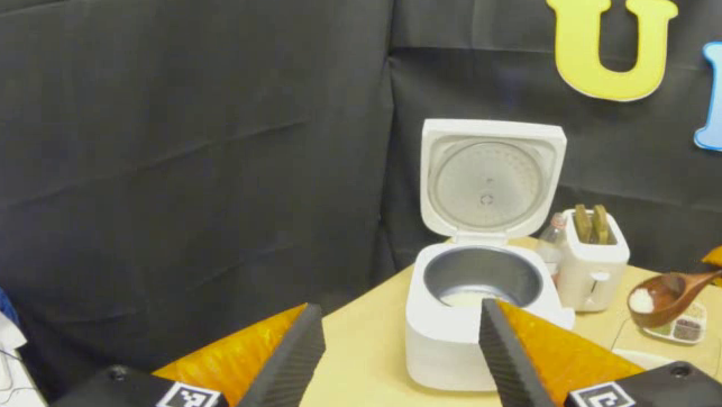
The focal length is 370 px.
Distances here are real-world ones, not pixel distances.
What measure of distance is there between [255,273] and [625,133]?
1.136 metres

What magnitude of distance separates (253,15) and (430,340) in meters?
0.889

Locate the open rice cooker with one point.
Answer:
[468,307]

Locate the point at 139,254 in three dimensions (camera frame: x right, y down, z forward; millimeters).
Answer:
(-538, 159, 748)

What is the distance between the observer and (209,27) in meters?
0.695

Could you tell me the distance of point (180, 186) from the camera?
0.789m

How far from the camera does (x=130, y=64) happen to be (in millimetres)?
593

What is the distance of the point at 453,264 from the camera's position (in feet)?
2.250

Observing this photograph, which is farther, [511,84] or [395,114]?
[395,114]

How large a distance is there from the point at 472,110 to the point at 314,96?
484 mm

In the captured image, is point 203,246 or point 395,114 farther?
point 395,114

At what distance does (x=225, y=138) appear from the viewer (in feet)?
2.760

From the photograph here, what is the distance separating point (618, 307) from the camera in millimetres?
640

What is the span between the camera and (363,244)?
131.4 cm

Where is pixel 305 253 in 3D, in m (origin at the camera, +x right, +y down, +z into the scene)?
(-0.179, 0.186, 1.146)

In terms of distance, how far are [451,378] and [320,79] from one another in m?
0.917

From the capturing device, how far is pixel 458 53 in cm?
99.7

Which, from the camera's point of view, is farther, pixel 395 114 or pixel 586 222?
pixel 395 114
